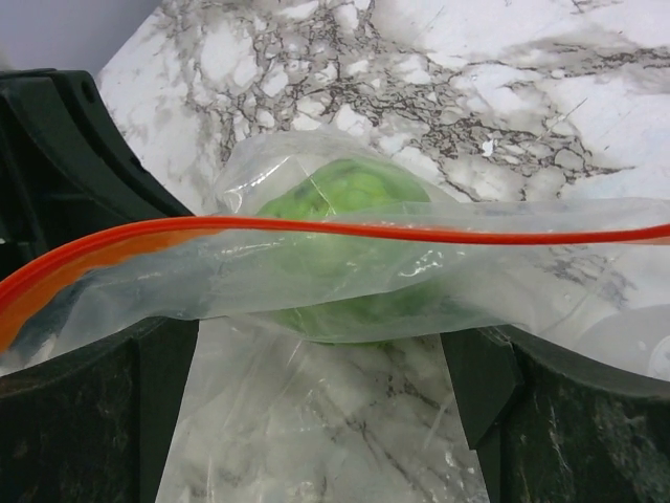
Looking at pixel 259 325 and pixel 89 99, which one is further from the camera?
pixel 259 325

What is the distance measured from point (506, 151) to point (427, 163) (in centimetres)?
3.7

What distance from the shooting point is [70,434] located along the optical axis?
7.6cm

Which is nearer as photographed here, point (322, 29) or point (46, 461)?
point (46, 461)

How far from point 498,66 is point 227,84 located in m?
0.213

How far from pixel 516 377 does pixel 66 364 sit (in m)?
0.097

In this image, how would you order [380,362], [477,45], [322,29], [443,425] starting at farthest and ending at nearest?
[322,29] → [477,45] → [380,362] → [443,425]

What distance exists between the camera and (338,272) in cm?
14.2

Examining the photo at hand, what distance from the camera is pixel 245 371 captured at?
0.693 ft

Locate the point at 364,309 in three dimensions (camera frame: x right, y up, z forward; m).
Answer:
(0.010, -0.020, 0.149)

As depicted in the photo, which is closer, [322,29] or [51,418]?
[51,418]

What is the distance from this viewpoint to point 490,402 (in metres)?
0.104

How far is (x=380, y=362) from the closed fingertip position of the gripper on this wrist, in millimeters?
48

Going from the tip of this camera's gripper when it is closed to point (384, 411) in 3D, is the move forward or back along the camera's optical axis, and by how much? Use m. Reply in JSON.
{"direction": "forward", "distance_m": 0.020}

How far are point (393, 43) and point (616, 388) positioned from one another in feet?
0.792

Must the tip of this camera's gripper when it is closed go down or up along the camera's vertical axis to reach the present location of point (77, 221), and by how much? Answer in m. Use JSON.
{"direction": "up", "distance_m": 0.030}

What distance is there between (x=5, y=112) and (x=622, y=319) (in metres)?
0.214

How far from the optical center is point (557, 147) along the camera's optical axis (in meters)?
0.177

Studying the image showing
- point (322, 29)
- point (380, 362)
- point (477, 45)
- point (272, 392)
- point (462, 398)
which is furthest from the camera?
point (322, 29)

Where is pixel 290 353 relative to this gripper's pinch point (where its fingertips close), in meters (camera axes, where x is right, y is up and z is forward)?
(-0.016, -0.031, 0.053)

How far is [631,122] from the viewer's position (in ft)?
0.543

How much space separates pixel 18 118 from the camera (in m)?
0.130

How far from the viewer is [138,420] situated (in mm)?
102

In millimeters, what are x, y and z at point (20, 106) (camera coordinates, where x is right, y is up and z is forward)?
(-97, 45, 125)

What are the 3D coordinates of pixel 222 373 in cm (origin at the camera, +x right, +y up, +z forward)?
(-6.1, -6.4, 21.8)

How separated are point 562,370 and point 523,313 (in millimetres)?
84

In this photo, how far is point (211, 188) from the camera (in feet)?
0.937
